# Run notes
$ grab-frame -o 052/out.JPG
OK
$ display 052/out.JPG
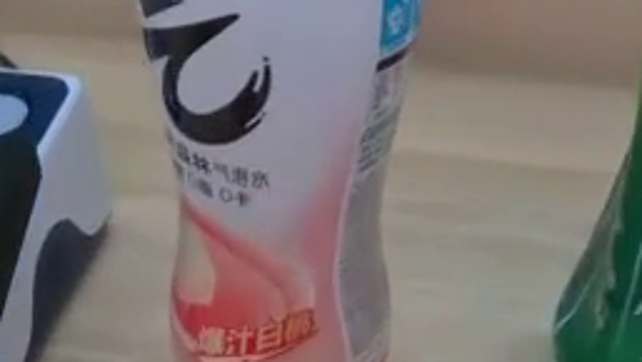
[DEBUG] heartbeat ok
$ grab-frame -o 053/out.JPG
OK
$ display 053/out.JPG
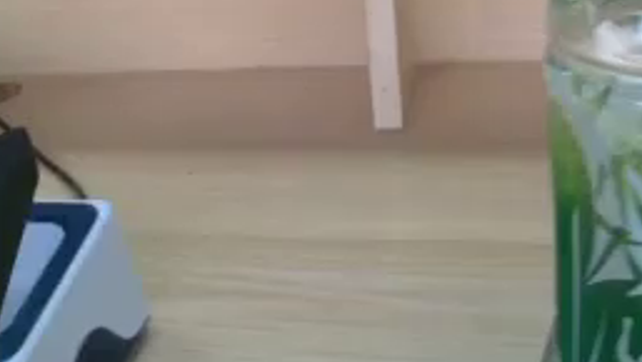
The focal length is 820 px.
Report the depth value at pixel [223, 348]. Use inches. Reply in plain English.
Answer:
14.5 inches or so.
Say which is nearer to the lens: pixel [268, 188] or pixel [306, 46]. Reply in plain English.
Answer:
pixel [268, 188]
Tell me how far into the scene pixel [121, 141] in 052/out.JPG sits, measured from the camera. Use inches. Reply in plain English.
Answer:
It's about 15.8 inches away.
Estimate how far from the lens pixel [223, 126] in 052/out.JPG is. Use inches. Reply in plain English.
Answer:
7.0 inches.
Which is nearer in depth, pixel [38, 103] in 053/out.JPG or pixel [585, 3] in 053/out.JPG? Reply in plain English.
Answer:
Pixel [585, 3] in 053/out.JPG is closest.
